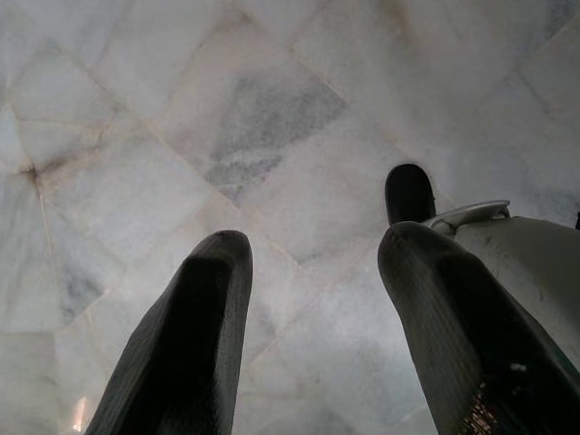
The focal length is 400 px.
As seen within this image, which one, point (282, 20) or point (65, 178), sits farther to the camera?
point (65, 178)

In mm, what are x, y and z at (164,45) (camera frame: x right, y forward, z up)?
(-225, 697, 308)

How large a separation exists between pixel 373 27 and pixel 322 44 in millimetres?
85

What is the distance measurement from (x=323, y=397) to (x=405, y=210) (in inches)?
14.67

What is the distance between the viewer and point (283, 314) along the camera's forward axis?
28.09 inches

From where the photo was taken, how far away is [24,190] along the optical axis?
78.5 cm

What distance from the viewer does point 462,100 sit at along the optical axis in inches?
24.67

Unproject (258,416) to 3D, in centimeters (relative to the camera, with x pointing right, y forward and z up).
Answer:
(-6.1, 75.2, -37.9)

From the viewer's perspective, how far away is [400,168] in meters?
0.648

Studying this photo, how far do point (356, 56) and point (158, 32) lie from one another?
0.355 meters

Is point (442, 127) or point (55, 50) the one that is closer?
point (442, 127)

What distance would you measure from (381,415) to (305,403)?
137mm

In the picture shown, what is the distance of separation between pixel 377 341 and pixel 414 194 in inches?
10.40

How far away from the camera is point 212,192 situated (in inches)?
27.95

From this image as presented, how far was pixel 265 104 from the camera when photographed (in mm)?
675

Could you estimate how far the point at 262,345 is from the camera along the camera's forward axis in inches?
28.71

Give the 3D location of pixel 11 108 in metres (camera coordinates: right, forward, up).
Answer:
(-0.549, 0.769, 0.214)

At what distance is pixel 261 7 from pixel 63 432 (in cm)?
96.0

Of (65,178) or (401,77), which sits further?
(65,178)

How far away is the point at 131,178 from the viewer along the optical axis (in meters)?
0.737

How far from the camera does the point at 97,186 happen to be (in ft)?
2.469
